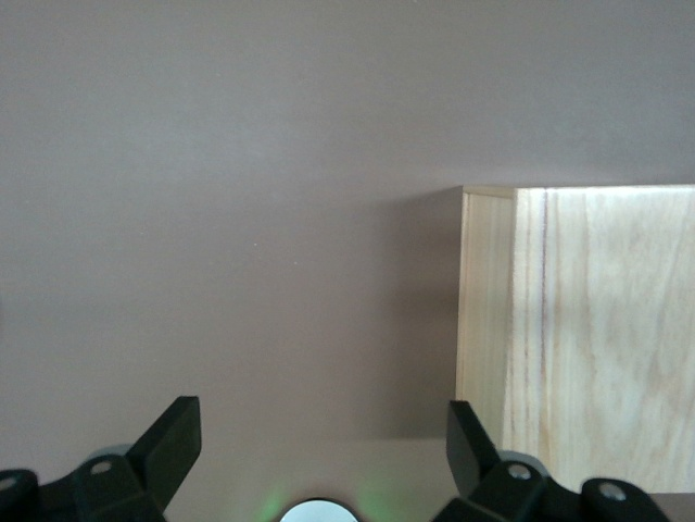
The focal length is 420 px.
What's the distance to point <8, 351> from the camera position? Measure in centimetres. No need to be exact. Around 67 cm.
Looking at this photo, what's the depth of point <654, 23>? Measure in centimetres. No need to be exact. I'd estimate 57 cm.
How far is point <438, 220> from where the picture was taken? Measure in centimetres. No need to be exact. I'd say 63 cm.
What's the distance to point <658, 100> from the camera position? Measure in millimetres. About 592 mm.
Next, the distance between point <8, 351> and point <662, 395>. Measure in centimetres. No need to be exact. It comes to 91 cm.
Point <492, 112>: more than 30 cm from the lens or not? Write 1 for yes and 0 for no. 1
